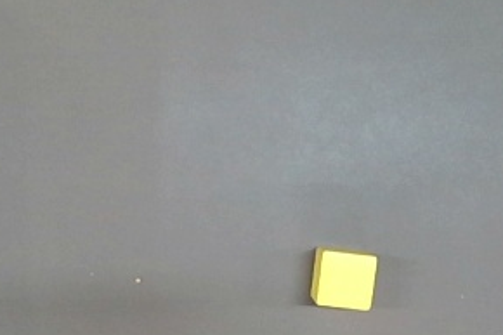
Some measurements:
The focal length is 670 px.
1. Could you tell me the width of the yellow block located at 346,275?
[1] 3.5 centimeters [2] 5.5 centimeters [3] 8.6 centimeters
2
